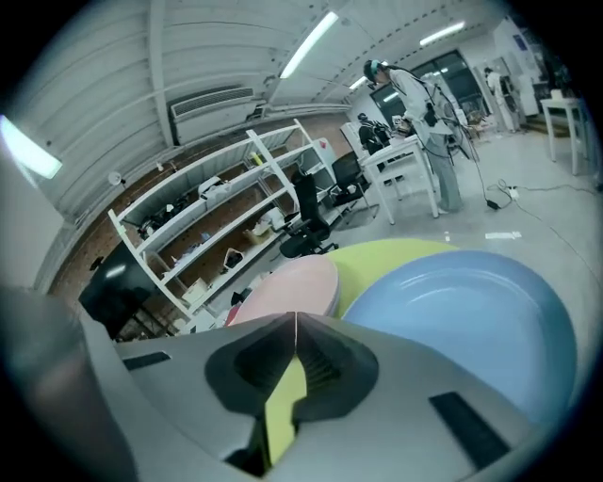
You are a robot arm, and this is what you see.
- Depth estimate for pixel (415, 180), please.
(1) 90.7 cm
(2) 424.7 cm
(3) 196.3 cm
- (3) 196.3 cm
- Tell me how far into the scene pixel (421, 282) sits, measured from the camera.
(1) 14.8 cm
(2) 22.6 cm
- (1) 14.8 cm
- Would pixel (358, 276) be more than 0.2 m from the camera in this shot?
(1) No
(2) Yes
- (2) Yes
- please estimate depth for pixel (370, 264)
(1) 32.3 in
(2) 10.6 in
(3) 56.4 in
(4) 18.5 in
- (2) 10.6 in
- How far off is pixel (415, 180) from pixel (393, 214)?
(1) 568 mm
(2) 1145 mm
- (2) 1145 mm
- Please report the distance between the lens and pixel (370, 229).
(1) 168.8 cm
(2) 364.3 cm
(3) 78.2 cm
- (1) 168.8 cm
